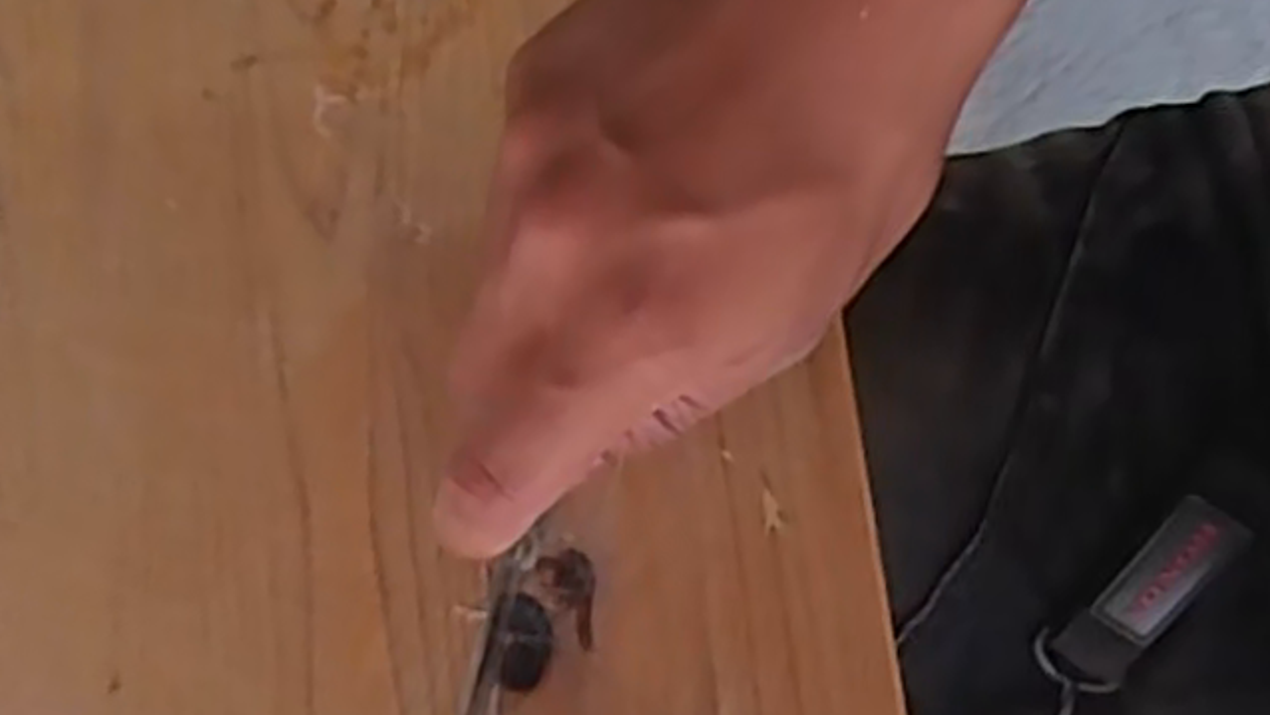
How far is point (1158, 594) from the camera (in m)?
0.43
